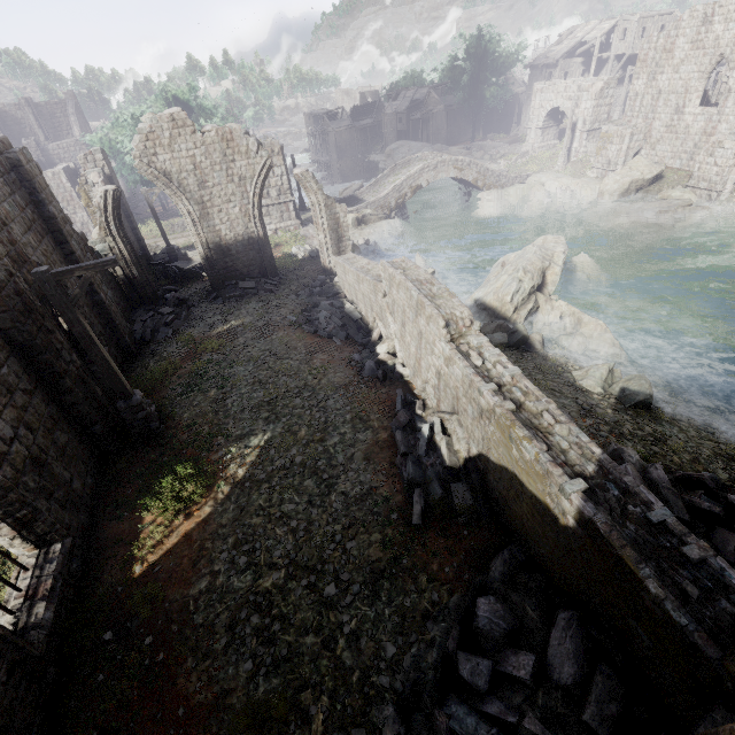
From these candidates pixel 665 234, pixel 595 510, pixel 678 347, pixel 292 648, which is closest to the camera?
pixel 595 510

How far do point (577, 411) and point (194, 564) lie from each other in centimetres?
936

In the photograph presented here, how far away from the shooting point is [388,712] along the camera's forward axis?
15.7 ft

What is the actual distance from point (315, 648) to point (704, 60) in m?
40.5

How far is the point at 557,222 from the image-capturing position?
92.5 ft

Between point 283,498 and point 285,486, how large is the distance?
0.91ft

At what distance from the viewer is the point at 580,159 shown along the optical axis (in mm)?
35375

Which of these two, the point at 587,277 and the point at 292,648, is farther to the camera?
the point at 587,277

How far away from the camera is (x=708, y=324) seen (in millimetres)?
16625

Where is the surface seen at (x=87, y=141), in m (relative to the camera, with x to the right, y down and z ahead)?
(-27.96, -22.57, 36.75)

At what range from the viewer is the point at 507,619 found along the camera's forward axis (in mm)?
4930

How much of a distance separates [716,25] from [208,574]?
4120 centimetres

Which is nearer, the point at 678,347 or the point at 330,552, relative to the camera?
the point at 330,552

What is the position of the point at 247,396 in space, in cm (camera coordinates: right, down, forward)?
(-360, 88, 1104)

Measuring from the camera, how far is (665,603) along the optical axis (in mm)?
3473

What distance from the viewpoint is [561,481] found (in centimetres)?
460

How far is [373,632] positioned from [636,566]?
380cm

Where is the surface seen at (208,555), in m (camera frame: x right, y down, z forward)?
(-3.05, 3.60, 7.04)

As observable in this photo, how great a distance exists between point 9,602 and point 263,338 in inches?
383

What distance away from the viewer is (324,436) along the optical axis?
30.2 ft

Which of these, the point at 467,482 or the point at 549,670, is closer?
the point at 549,670

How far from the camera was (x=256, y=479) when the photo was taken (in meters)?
8.40

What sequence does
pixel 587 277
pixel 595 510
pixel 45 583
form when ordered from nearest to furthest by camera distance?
pixel 595 510, pixel 45 583, pixel 587 277
